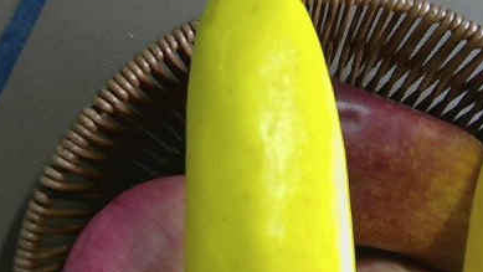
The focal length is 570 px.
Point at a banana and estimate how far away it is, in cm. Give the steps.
Pixel: (268, 232)
Edge pixels: (186, 180), (345, 175)
Apparent size = √((345 - 186)² + (180 - 175)²) = 159 px
True size ≈ 3.4 cm
Depth = focal length · true size / apparent size = 570 · 3.4 / 159 = 12.2 cm
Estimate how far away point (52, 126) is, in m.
0.24
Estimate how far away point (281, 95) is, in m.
0.12
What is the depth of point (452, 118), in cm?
24.1
